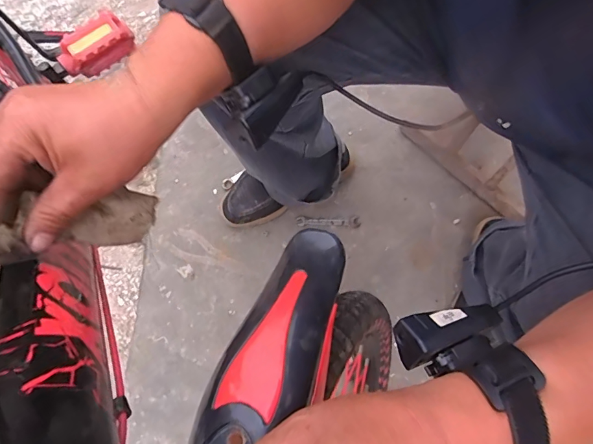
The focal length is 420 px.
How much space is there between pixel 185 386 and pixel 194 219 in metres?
0.298

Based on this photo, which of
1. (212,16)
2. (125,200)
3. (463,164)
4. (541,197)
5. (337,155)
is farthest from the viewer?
(463,164)

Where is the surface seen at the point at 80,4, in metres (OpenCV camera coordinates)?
(-0.486, -0.494, 0.984)

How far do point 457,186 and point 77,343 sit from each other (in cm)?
71.3

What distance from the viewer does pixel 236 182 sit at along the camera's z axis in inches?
31.27

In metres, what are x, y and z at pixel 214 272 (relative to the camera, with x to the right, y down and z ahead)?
(-0.150, 0.093, 0.780)

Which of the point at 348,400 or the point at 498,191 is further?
the point at 498,191

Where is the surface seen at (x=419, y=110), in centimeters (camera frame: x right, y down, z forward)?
(24.2, -21.9, 80.1)

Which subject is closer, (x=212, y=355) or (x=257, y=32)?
(x=257, y=32)

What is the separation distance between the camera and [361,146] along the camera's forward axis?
0.821 meters

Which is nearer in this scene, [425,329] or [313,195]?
[425,329]

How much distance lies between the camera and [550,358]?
0.228m

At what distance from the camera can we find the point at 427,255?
765mm

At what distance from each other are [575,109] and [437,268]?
1.709 ft

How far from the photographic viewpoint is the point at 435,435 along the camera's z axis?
212 mm

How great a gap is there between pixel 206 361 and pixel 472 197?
22.79 inches

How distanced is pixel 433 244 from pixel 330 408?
0.595m

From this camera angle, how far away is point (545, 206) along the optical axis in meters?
0.388

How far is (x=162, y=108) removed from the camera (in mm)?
288

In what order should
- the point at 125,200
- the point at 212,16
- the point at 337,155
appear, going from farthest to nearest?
the point at 337,155, the point at 125,200, the point at 212,16

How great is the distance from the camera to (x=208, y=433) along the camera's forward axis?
10.39 inches

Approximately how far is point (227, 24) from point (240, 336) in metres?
0.216

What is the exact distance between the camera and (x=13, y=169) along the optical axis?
0.263 meters
